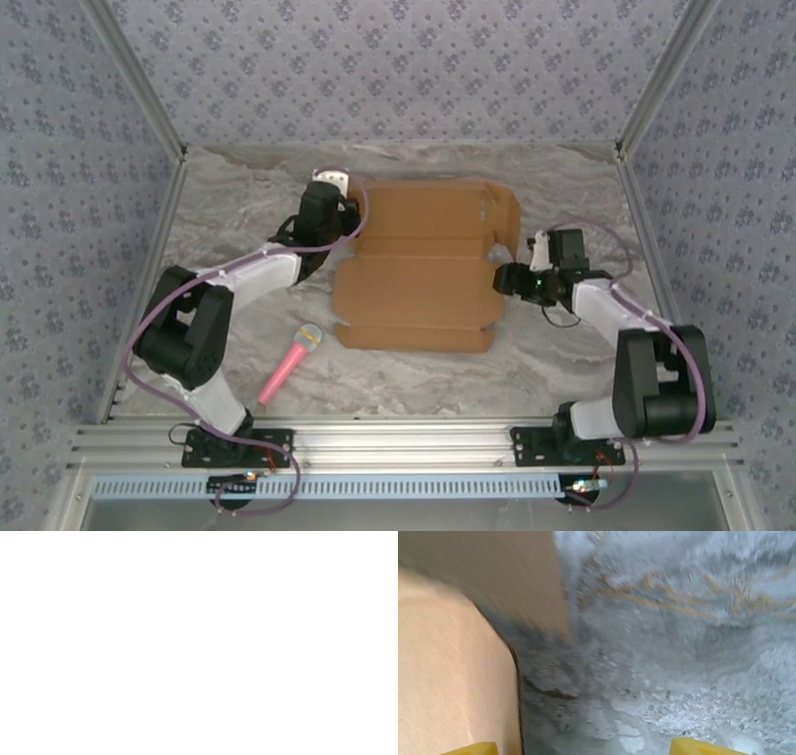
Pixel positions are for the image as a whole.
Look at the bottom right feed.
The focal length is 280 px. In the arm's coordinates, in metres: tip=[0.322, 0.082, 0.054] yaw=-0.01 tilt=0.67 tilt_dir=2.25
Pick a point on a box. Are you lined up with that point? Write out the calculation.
Box: pixel (424, 691)
Spot straight below the gripper: (625, 726)
Error right in the image ≈ -0.123 m
Error up in the image ≈ 0.015 m
Image right, in the arm's axes = (cos(yaw), sin(yaw)) = (cos(-0.01), sin(-0.01)) = (1.000, -0.010)
Image up, in the arm's axes = (-sin(yaw), cos(yaw)) = (0.010, 1.000)
Move = error right × image right + error up × image up = -0.123 × (1.000, -0.010) + 0.015 × (0.010, 1.000) = (-0.123, 0.016) m
New position = tip + move = (0.322, 0.082) + (-0.123, 0.016) = (0.199, 0.098) m
Distance to move = √((-0.123)² + 0.016²) = 0.124 m
Lined up (within 0.02 m)? 0.124 ≥ 0.02, so no
